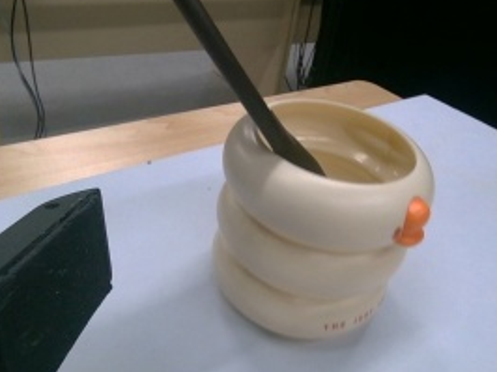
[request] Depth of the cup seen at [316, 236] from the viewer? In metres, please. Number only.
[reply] 0.169
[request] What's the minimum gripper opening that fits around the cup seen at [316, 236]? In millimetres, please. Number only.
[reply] 98
